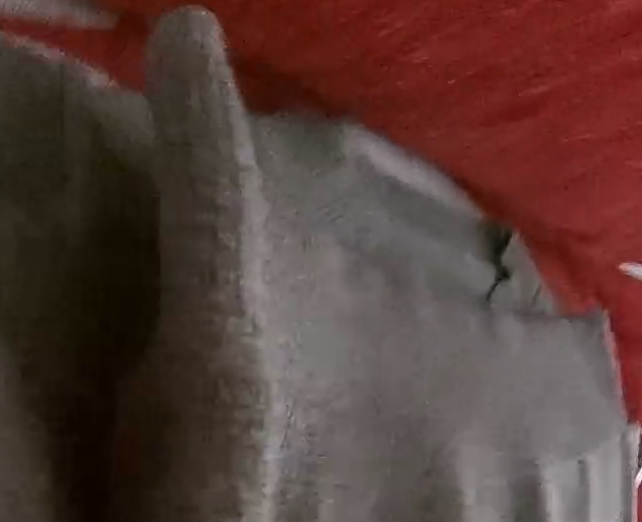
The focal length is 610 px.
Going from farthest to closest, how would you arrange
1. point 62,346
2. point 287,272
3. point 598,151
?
point 598,151 > point 287,272 > point 62,346

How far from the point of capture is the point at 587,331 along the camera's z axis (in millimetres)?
331

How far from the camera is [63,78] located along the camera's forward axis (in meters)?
0.146

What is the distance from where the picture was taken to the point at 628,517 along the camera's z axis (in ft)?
1.020

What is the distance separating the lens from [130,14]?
0.182 metres

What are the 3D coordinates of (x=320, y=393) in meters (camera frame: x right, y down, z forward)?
(0.000, 0.040, 0.179)

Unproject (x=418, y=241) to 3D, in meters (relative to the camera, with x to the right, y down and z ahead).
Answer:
(0.040, -0.009, 0.246)

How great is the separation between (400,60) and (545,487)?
0.624ft

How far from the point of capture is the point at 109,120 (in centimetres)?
14.8

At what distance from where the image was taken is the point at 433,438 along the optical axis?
21.2 cm

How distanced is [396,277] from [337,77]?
7.7 cm

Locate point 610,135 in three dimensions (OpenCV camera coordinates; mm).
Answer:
(119, -58, 226)

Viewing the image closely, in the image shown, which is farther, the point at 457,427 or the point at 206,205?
the point at 457,427

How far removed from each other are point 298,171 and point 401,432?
0.094 metres

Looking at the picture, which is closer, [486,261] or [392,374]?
[392,374]

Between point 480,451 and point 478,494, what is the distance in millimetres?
19

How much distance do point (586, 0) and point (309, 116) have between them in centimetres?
10.8

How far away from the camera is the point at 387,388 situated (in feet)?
0.669

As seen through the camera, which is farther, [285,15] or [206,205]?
[285,15]

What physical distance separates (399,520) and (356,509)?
22 mm

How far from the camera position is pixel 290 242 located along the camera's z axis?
0.625ft

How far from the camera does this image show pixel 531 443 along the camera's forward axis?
0.260m

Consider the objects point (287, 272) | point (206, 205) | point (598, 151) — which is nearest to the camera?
point (206, 205)
